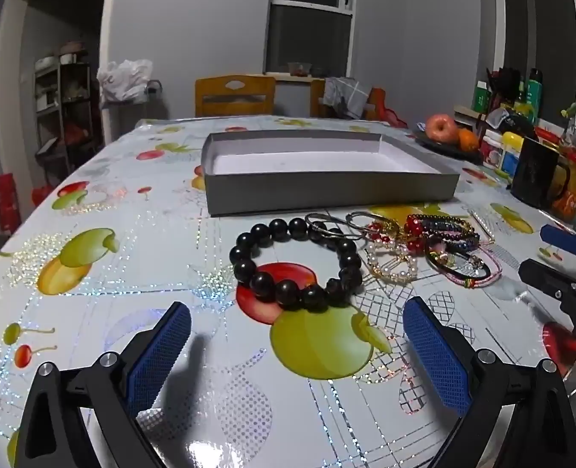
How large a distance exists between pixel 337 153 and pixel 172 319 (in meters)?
0.377

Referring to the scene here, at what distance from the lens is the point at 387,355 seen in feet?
0.379

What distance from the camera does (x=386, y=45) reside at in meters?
1.225

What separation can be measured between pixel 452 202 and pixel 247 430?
1.073ft

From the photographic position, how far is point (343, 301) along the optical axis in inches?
5.78

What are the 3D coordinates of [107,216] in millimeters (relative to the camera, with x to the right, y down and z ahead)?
(-178, -16, 215)

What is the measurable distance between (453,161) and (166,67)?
1.415m

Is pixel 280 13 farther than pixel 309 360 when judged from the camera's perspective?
Yes

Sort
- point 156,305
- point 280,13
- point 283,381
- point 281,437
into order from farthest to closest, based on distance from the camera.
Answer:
1. point 280,13
2. point 156,305
3. point 283,381
4. point 281,437

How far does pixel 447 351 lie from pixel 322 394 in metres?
0.057

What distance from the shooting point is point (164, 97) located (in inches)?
47.13

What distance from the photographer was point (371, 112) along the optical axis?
1275 mm

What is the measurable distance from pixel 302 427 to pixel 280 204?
0.587 ft

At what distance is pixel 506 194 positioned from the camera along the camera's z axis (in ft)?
1.157

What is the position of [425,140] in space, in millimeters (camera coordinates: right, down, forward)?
(333, -226, 547)

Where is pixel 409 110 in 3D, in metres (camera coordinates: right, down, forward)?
(0.735, -0.751, 1.352)

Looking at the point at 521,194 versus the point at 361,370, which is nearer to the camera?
the point at 361,370

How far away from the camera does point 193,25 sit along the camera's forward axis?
1004 millimetres

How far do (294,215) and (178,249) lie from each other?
10.3 cm

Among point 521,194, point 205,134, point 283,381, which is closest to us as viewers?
point 283,381

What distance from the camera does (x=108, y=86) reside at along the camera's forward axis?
0.880 meters

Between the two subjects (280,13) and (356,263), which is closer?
(356,263)

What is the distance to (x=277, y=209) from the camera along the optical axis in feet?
0.767
